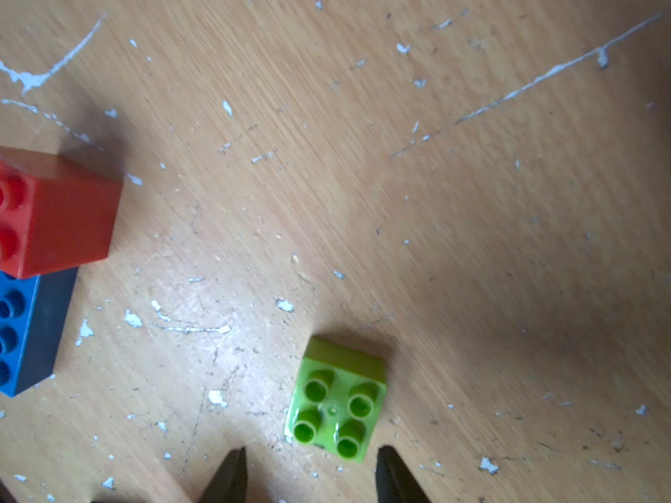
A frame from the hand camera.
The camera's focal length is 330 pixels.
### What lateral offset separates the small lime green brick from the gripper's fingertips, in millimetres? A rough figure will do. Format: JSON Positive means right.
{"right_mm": 11}

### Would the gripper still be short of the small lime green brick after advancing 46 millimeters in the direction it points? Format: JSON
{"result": false}

